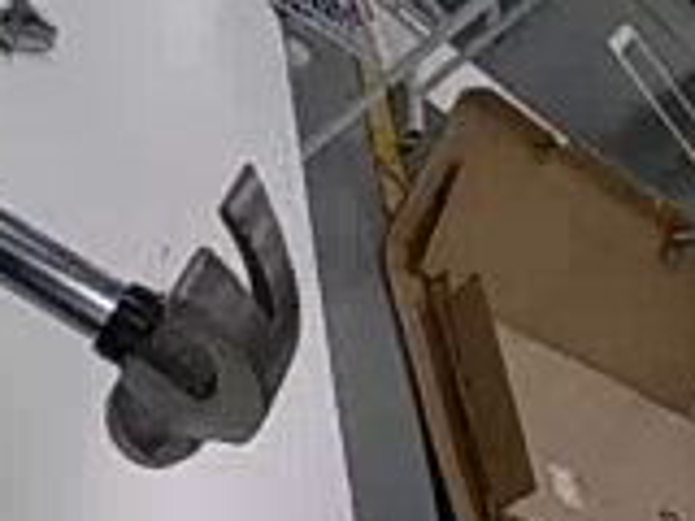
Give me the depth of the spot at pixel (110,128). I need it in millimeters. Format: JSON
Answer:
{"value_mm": 605}
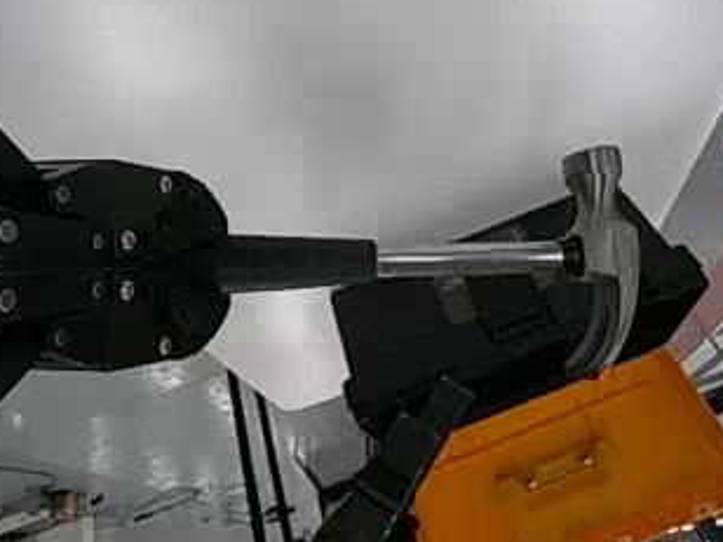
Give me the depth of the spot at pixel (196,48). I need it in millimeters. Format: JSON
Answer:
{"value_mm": 294}
